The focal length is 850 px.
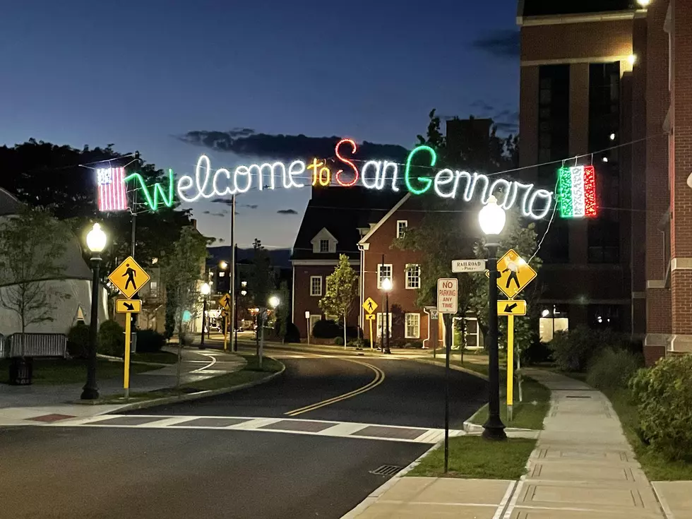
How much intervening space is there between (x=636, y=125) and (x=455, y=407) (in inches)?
807

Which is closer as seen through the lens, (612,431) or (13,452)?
(13,452)

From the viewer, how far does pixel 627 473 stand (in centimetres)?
1113

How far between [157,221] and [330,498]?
131 ft

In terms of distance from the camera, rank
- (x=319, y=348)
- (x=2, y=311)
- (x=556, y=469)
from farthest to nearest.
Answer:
1. (x=319, y=348)
2. (x=2, y=311)
3. (x=556, y=469)

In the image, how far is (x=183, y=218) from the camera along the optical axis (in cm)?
5431

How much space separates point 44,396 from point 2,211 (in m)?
18.0

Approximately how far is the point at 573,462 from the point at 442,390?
1387cm

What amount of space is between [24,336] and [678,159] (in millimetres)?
23471

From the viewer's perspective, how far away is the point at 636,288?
115ft

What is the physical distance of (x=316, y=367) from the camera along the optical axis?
36.8 m

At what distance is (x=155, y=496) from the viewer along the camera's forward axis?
9727 millimetres

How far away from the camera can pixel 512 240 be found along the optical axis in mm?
24406

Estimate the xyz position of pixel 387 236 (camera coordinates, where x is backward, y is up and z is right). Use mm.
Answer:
(-59562, 1585, 2898)

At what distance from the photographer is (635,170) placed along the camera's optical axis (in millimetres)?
38000

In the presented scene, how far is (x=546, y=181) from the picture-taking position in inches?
1897

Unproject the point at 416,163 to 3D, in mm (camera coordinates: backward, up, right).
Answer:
(-38875, 4397, 3217)

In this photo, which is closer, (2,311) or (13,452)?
(13,452)

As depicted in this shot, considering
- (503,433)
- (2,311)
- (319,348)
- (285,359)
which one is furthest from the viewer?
(319,348)

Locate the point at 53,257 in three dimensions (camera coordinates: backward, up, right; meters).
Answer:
(-30.61, 0.08, -10.55)

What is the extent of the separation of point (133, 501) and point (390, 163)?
1216 cm

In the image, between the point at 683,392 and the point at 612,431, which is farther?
the point at 612,431

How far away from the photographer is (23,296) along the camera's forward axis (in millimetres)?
29906
